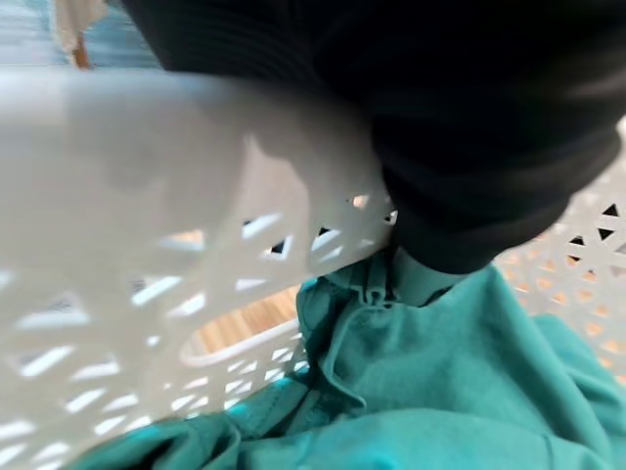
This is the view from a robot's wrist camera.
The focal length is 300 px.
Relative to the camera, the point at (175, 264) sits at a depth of 2.4 inches.
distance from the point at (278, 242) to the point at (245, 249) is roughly 0.3 inches
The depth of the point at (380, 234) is 3.5 inches.
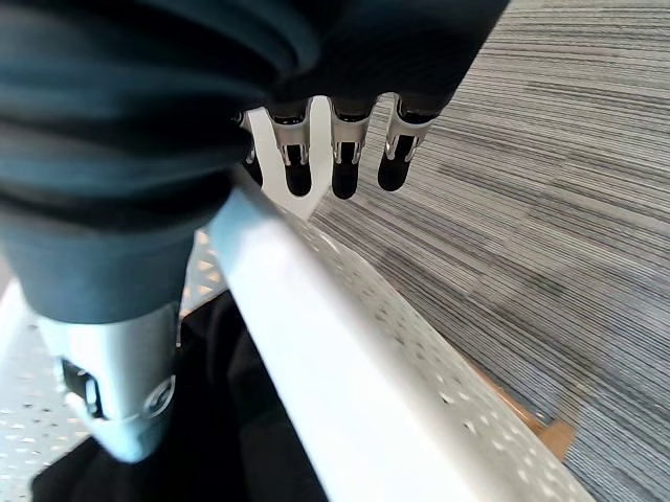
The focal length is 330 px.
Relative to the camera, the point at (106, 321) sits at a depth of 2.5 inches.
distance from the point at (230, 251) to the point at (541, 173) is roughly 24.3 inches
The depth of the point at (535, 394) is 18.7 inches.
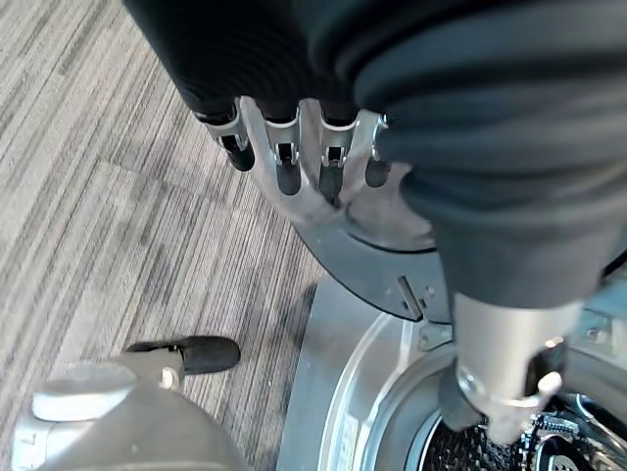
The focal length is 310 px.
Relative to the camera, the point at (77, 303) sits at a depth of 20.9 inches.
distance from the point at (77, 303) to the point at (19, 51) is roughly 19.6 inches
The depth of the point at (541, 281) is 2.4 inches.
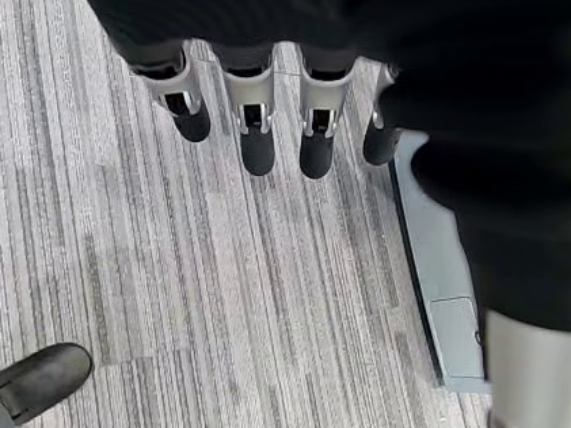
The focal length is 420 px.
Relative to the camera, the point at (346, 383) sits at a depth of 27.2 inches.
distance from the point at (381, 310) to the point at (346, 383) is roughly 5.9 inches
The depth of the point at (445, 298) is 29.2 inches.
